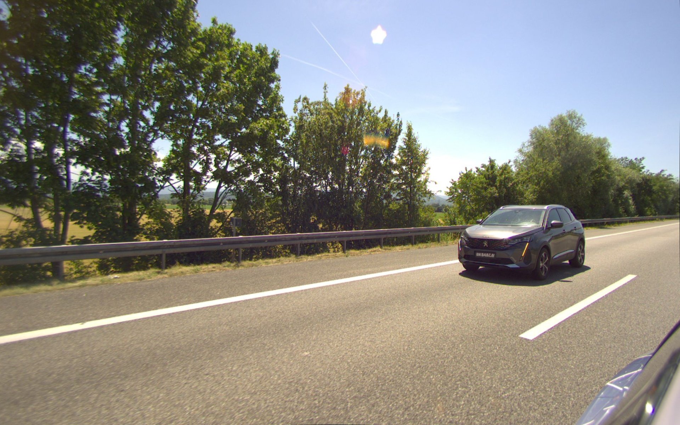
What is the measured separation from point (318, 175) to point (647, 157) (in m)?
76.6

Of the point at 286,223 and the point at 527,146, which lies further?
the point at 527,146

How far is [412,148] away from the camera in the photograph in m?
19.6

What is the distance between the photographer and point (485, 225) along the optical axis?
8.37m

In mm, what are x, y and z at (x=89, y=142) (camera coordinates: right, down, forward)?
(-7176, -1865, 10270)

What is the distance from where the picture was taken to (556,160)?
106 feet

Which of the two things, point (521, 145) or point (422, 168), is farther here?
point (521, 145)

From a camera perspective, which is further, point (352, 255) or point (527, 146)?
point (527, 146)

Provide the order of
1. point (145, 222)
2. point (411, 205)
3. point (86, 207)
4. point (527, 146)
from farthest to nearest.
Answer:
point (527, 146)
point (411, 205)
point (145, 222)
point (86, 207)

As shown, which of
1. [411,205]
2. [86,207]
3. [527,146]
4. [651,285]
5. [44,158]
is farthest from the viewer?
[527,146]

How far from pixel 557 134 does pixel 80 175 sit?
43.0 meters

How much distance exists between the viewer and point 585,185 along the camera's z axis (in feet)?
121

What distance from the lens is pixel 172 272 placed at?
8101 mm

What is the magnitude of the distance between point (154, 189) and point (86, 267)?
10.5 ft

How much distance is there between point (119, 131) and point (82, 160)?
332cm

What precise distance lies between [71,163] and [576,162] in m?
41.8

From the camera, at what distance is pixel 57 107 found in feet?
32.1

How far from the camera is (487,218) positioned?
374 inches

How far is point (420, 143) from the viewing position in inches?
771

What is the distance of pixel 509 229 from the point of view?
25.7ft

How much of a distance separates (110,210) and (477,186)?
23.5 metres

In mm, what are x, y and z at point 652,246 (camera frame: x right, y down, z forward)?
(12398, 1434, 13754)

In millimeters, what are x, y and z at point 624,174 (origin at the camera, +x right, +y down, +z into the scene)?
(44532, -4991, 54099)
